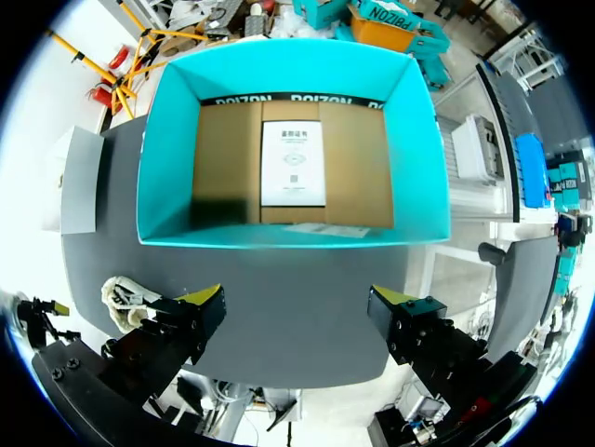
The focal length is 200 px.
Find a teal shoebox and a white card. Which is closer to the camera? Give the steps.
Teal shoebox: pixel (290, 69), depth ~ 25.2 cm
White card: pixel (292, 174), depth ~ 34.6 cm
Compare the depths: 25.2 < 34.6
Answer: teal shoebox
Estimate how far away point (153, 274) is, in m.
0.345
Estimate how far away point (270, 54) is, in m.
0.214
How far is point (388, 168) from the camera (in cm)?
34.6
